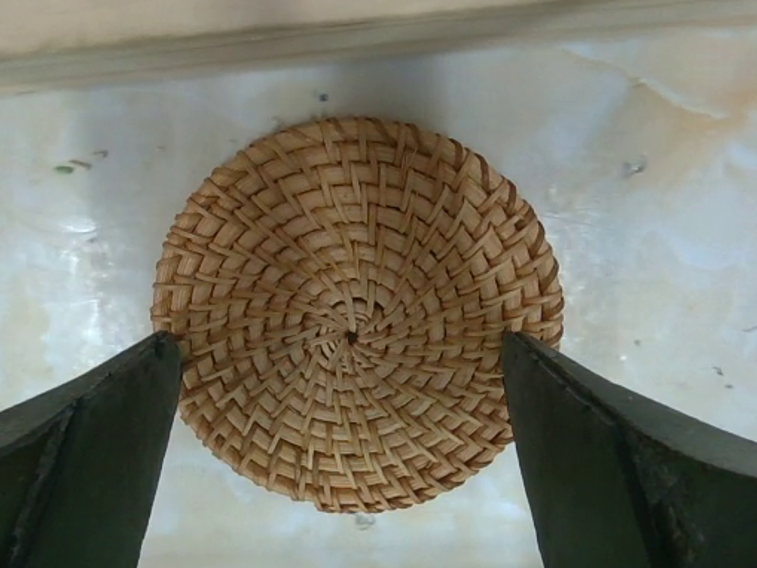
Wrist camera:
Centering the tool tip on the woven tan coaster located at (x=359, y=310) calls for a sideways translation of 0.2 in to the right.
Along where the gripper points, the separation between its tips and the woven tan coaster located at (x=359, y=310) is 0.3 in.
